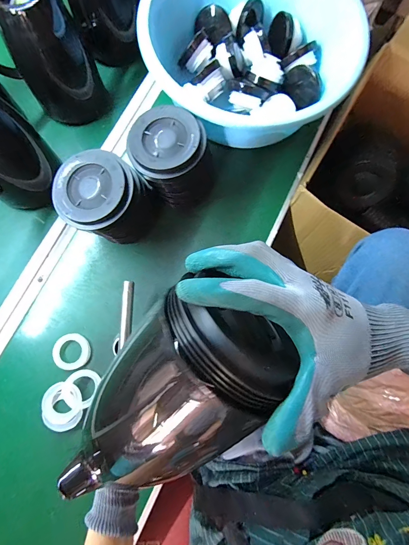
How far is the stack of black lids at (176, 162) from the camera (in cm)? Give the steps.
Endpoints: (171, 105), (172, 206)
Physical size ≈ 17.6 cm
Size in pixels = √((172 − 171)² + (206 − 105)²) = 101 px
Focal length ≈ 290 px
Depth = focal length × physical size ÷ size in pixels = 290 × 17.6 ÷ 101 = 50.5 cm
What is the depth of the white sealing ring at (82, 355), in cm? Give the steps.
Endpoints: (51, 352), (91, 352)
Physical size ≈ 6.6 cm
Size in pixels = 91 − 51 = 40 px
Depth = focal length × physical size ÷ size in pixels = 290 × 6.6 ÷ 40 = 47.9 cm
